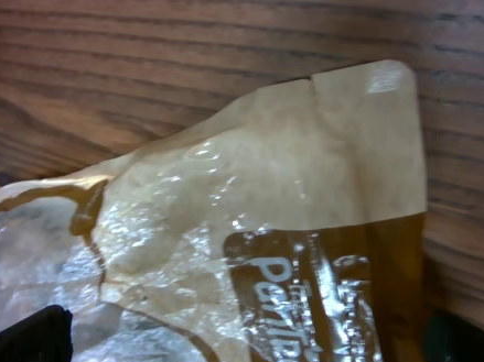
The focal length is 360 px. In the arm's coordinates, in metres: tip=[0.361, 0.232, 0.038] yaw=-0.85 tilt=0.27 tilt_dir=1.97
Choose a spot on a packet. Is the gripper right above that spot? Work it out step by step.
Packet: pixel (223, 247)
Spot straight below the gripper: (280, 267)
Error right in the picture: about -0.021 m
Error up in the picture: about 0.004 m
Picture right, in the arm's axes = (cos(yaw), sin(yaw)) = (cos(-0.85), sin(-0.85)) = (0.660, -0.751)
Picture up, in the arm's axes = (-sin(yaw), cos(yaw)) = (0.751, 0.660)
Move = error right * picture right + error up * picture up = -0.021 * (0.660, -0.751) + 0.004 * (0.751, 0.660) = (-0.011, 0.018) m
New position = tip + move = (0.361, 0.232) + (-0.011, 0.018) = (0.350, 0.250) m
Distance to move = sqrt((-0.011)^2 + 0.018^2) = 0.021 m
Lined up (within 0.02 m)? 0.021 >= 0.02, so no
